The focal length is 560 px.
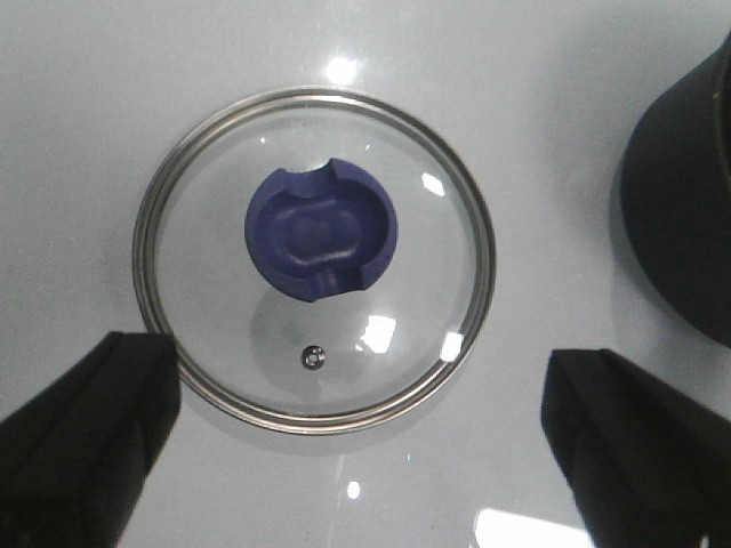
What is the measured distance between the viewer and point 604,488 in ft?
0.264

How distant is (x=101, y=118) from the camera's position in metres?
0.286

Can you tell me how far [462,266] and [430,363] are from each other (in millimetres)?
52

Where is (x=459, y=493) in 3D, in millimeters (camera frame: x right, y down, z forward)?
(44, 114, 263)

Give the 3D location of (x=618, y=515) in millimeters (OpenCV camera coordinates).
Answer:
(34, 36, 76)

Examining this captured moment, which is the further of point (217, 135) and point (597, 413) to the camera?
point (217, 135)

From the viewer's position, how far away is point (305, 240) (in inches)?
9.09

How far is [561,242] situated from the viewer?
291 mm

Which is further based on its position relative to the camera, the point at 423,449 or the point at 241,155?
the point at 241,155

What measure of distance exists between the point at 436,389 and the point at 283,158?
13.9 centimetres

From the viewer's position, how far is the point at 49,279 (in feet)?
0.879

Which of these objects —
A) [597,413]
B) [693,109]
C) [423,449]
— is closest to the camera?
[597,413]

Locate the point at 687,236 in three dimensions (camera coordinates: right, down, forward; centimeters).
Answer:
(14.0, -0.5, 24.7)

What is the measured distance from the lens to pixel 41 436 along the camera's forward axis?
0.076 m

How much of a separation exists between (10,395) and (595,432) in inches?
10.37

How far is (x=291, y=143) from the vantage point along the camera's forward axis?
29.1 cm

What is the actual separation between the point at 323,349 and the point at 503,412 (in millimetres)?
92

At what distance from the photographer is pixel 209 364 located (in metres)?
0.266

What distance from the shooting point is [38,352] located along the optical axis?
0.261 meters

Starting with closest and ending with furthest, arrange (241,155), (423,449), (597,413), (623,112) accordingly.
(597,413) → (423,449) → (241,155) → (623,112)

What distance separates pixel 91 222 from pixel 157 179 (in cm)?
3.7

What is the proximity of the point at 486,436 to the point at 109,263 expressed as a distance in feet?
0.654

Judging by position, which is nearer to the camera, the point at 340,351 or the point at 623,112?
the point at 340,351
